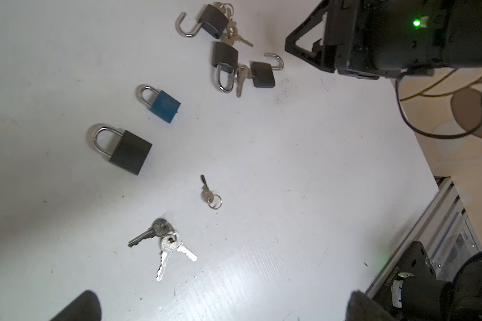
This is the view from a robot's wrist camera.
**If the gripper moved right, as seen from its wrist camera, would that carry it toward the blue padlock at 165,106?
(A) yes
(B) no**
(B)

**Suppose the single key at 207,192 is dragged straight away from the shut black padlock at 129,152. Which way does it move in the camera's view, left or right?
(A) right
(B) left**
(A)

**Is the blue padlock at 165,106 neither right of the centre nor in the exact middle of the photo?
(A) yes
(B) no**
(A)

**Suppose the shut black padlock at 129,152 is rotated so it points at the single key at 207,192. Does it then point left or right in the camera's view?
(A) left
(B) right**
(B)

